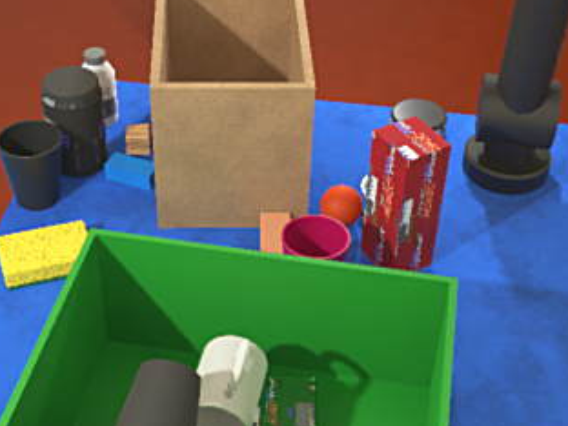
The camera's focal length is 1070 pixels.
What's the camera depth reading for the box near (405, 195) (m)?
1.27 metres

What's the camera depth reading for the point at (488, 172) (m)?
1.49 metres

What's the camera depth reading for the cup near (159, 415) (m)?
0.95 metres

